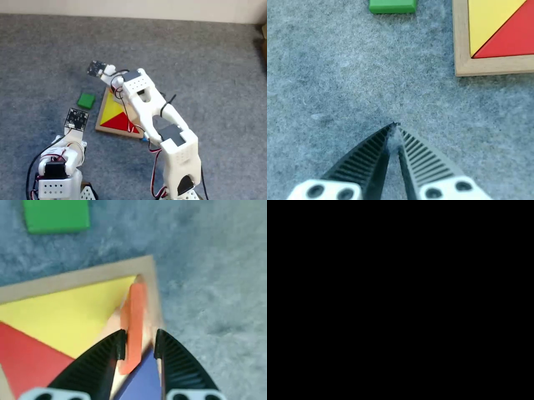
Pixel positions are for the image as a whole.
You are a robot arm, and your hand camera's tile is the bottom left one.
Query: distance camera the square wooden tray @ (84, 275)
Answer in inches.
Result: Looks like 4.7 inches.
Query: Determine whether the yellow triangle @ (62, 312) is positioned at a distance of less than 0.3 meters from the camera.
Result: yep
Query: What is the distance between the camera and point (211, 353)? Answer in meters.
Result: Point (211, 353) sits about 0.159 meters away.
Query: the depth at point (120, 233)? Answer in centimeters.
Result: Approximately 12.5 centimeters.
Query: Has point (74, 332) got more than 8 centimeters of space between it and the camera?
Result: yep
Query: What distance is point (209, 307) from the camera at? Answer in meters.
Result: Approximately 0.150 meters.
